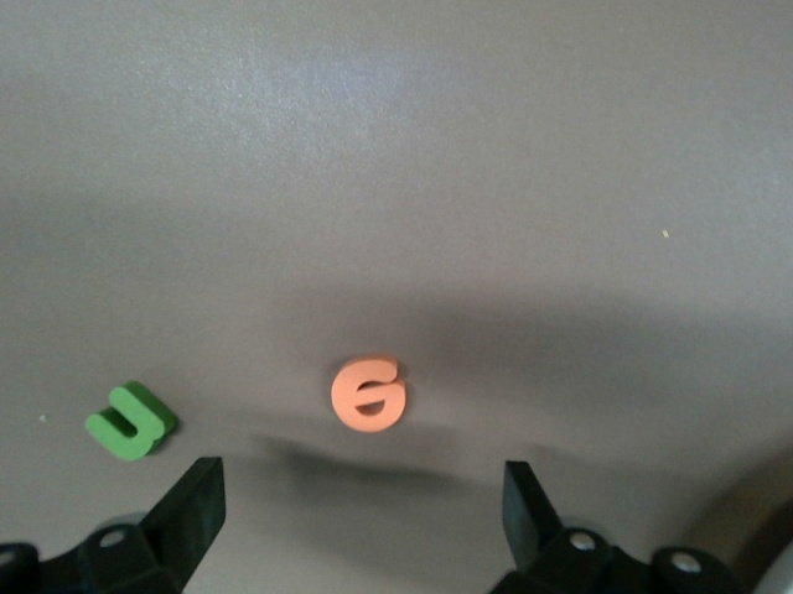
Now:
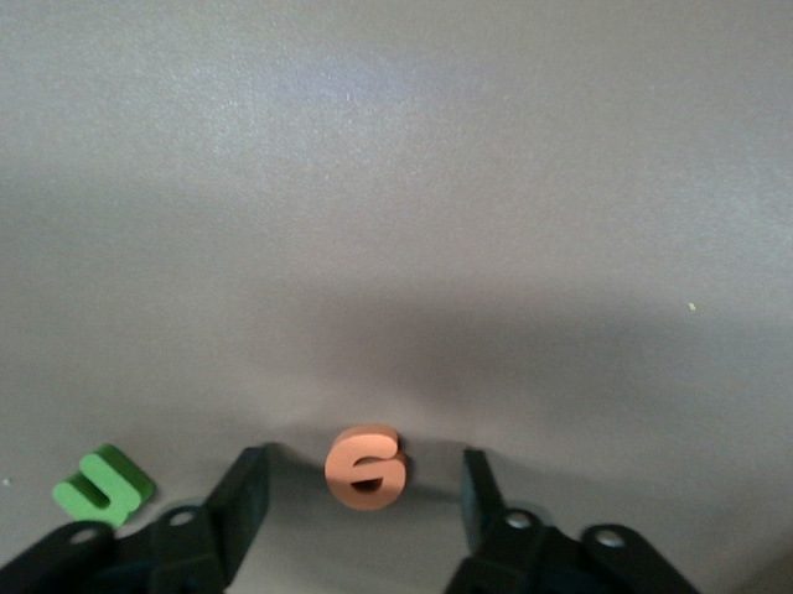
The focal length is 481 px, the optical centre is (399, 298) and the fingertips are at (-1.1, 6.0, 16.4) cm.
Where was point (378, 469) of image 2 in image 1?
[380, 393]
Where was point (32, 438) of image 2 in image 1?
[65, 376]
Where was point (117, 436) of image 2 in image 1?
[141, 371]
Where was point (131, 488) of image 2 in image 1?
[156, 418]
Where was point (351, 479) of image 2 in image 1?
[355, 403]
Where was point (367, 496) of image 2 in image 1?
[370, 419]
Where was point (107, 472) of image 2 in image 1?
[134, 404]
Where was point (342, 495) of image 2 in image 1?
[347, 418]
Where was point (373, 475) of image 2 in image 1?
[376, 399]
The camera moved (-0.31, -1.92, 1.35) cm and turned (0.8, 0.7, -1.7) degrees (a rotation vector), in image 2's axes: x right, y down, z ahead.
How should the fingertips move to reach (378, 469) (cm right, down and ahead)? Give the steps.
Match in image 1: (380, 393)
Lens distortion: small
Corrected for the turn = (380, 393) rotated by (-0.8, -0.7, 1.7) degrees = (371, 399)
Parallax in y = 399 - 469 = -70 px
Pixels from centre = 399 - 298 = 101 px
Depth = (focal length × move down - pixels from centre × move ahead) / parallax = (481 × (-1.92) - 101 × 1.35) / (-70) = (-923.52 - 136.35) / (-70) = -1059.87 / (-70) = 15.1 cm
Right of the camera = (x - centre x) × depth / focal length = (378 - 399) × 15.1 / 481 = -0.7 cm
Down from the camera = (y - centre y) × depth / focal length = (469 - 298) × 15.1 / 481 = 5.4 cm
Offset = (right, down, depth) - fingertips = (-0.7, 5.4, 15.1) - (-1.1, 6.0, 16.4) = (0.4, -0.6, -1.3) cm
Would closing now pinch that exact spot? yes
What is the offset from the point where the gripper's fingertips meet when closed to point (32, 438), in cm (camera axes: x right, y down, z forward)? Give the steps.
Match in image 1: (65, 376)
Lens distortion: small
Corrected for the turn = (65, 376) rotated by (-0.8, -0.7, 1.7) degrees = (53, 373)
Parallax in y = 373 - 438 = -65 px
Pixels from centre = 373 - 298 = 75 px
Depth = (focal length × move down - pixels from centre × move ahead) / parallax = (481 × (-1.92) - 75 × 1.35) / (-65) = (-923.52 - 101.25) / (-65) = -1024.77 / (-65) = 15.8 cm
Right of the camera = (x - centre x) × depth / focal length = (32 - 399) × 15.8 / 481 = -12.1 cm
Down from the camera = (y - centre y) × depth / focal length = (438 - 298) × 15.8 / 481 = 4.6 cm
Offset = (right, down, depth) - fingertips = (-12.1, 4.6, 15.8) - (-1.1, 6.0, 16.4) = (-11.0, -1.4, -0.6) cm
Would closing now pinch that exact spot? no
